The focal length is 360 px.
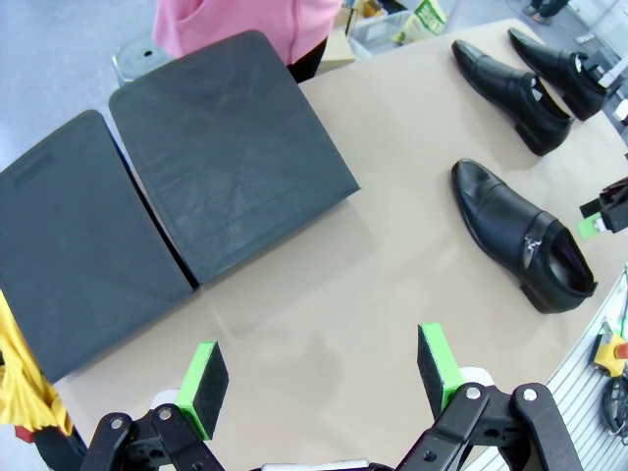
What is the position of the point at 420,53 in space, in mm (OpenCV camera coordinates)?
(197, -354, 590)

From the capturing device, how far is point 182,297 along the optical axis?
35.5cm

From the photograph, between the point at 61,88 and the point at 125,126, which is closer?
the point at 125,126

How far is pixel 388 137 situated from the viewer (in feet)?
1.698

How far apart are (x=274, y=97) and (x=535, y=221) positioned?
37.2 cm

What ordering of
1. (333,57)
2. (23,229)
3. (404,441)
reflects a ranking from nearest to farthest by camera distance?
1. (23,229)
2. (404,441)
3. (333,57)

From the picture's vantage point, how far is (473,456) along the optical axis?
0.393 m

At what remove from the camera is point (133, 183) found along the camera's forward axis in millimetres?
356

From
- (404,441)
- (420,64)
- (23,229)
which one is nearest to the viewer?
(23,229)

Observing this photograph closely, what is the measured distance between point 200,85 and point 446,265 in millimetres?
393

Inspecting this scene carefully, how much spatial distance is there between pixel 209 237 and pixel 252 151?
0.354 feet

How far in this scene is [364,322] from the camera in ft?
1.420

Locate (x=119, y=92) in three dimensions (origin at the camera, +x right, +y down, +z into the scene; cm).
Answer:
(-23.2, -17.5, 35.0)

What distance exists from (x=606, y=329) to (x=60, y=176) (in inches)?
40.92

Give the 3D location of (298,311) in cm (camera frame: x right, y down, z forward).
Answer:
(-2.1, 8.6, 42.8)

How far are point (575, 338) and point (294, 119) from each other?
0.545 m

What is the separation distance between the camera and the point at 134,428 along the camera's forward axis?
0.287 feet

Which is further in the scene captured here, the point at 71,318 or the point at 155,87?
the point at 155,87

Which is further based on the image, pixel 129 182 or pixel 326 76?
pixel 326 76

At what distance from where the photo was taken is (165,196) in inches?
14.15

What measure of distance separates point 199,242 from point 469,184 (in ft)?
1.224

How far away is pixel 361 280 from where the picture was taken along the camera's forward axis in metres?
0.448

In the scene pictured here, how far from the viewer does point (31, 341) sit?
11.80 inches
